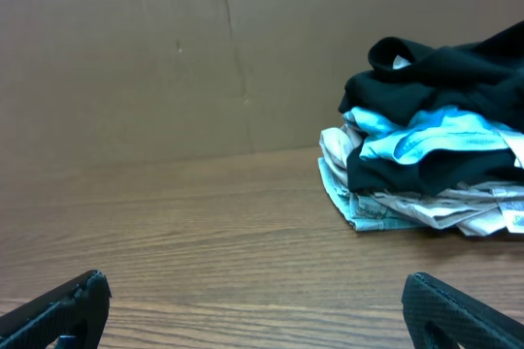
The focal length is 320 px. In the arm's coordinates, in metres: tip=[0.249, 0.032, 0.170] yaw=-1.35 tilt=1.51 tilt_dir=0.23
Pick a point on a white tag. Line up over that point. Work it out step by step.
White tag: at (522, 211)
Going straight down, the gripper lands: below the picture
Gap right in the picture ≈ 0.238 m
Gap up in the picture ≈ 0.182 m
Picture right, in the arm's axes = (cos(yaw), sin(yaw)) = (cos(-1.35), sin(-1.35)) = (0.219, -0.976)
Picture up, in the arm's axes = (-sin(yaw), cos(yaw)) = (0.976, 0.219)
Move = gap right × picture right + gap up × picture up = 0.238 × (0.219, -0.976) + 0.182 × (0.976, 0.219) = (0.230, -0.192) m
Target = tip + move = (0.249, 0.032) + (0.230, -0.192) = (0.479, -0.160) m
Distance to move = √(0.230² + (-0.192)²) = 0.300 m
Lined up already (within 0.02 m)? 0.300 ≥ 0.02, so no
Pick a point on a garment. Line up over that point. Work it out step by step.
Garment: at (446, 129)
Going straight down, the gripper lands: below the picture
Gap right in the picture ≈ 0.178 m
Gap up in the picture ≈ 0.221 m
Picture right, in the arm's axes = (cos(yaw), sin(yaw)) = (cos(-1.35), sin(-1.35)) = (0.219, -0.976)
Picture up, in the arm's axes = (-sin(yaw), cos(yaw)) = (0.976, 0.219)
Move = gap right × picture right + gap up × picture up = 0.178 × (0.219, -0.976) + 0.221 × (0.976, 0.219) = (0.255, -0.125) m
Target = tip + move = (0.249, 0.032) + (0.255, -0.125) = (0.504, -0.093) m
Distance to move = √(0.255² + (-0.125)²) = 0.284 m
Lined up already (within 0.02 m)? 0.284 ≥ 0.02, so no
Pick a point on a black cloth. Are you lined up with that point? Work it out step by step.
Black cloth: at (485, 77)
Going straight down, the gripper lands: below the picture
Gap right in the picture ≈ 0.221 m
Gap up in the picture ≈ 0.244 m
Picture right, in the arm's axes = (cos(yaw), sin(yaw)) = (cos(-1.35), sin(-1.35)) = (0.219, -0.976)
Picture up, in the arm's axes = (-sin(yaw), cos(yaw)) = (0.976, 0.219)
Move = gap right × picture right + gap up × picture up = 0.221 × (0.219, -0.976) + 0.244 × (0.976, 0.219) = (0.287, -0.162) m
Target = tip + move = (0.249, 0.032) + (0.287, -0.162) = (0.536, -0.130) m
Distance to move = √(0.287² + (-0.162)²) = 0.330 m
Lined up (within 0.02 m)? 0.330 ≥ 0.02, so no
